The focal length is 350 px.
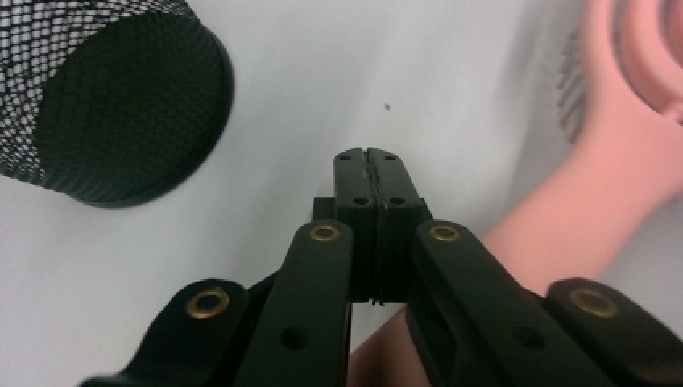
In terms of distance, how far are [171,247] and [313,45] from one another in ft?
0.291

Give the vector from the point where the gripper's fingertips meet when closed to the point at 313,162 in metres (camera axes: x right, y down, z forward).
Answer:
(-0.020, -0.017, 0.005)

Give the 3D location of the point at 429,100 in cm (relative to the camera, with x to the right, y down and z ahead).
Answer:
(3.0, -3.0, 11.6)

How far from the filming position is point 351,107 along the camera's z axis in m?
0.120

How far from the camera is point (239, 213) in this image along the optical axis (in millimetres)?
118

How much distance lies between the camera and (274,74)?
0.130 metres

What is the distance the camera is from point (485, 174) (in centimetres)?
10.6

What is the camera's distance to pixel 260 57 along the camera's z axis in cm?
13.4

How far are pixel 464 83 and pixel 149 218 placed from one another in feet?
0.390

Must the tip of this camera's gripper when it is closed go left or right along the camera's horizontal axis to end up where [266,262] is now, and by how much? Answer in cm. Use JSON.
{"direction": "left", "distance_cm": 3.4}

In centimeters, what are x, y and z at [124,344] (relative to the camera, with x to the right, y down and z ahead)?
(-7.0, 5.0, 11.3)

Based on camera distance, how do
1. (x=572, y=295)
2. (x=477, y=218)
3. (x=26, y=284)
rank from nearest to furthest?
(x=572, y=295) → (x=477, y=218) → (x=26, y=284)

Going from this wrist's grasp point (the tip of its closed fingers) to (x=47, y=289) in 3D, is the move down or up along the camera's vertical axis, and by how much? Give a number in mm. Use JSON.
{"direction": "down", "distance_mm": 28}

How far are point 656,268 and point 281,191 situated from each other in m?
0.108

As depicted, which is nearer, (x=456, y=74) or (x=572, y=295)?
(x=572, y=295)

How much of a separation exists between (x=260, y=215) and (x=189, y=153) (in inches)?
1.36

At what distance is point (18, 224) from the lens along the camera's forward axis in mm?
134

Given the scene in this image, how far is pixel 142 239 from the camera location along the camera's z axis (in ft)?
0.400

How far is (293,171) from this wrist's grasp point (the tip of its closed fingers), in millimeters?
30

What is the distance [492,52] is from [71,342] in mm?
172

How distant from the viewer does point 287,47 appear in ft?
0.435

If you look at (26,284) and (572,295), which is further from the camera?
(26,284)

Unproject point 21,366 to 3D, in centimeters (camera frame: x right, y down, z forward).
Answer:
(-10.8, 5.9, 11.8)

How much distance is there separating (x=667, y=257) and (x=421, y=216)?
0.072 meters

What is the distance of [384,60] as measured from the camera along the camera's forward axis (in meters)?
0.123

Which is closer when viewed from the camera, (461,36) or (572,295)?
(572,295)

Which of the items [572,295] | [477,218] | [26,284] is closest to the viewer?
[572,295]
